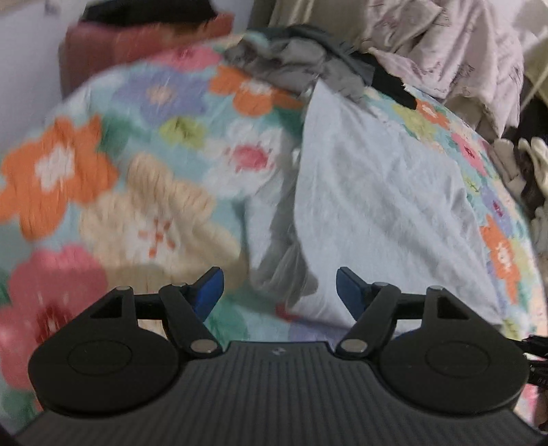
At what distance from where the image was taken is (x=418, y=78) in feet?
2.44

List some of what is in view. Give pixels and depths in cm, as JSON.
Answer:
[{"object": "red-brown box", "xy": [137, 45], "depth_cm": 36.6}]

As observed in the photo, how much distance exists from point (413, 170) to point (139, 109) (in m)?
0.42

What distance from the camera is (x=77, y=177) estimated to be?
222 mm

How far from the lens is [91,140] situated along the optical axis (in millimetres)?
242

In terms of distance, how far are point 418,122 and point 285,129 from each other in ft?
1.43

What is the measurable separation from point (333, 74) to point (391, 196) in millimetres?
353

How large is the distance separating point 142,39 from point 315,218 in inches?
18.75

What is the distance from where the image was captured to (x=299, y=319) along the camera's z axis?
0.687ft

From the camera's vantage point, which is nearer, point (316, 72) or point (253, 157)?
point (253, 157)

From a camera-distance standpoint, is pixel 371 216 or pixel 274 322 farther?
pixel 371 216

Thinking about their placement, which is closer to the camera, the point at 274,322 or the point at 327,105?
the point at 274,322

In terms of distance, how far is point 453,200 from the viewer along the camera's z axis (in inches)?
13.89

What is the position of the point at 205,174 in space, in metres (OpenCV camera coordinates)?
(-0.079, -0.043, 0.272)

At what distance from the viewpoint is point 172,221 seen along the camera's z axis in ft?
0.72

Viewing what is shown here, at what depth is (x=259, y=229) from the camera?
0.24 m

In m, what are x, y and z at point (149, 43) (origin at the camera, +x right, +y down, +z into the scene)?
(-0.261, -0.347, 0.390)

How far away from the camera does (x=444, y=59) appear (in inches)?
28.16
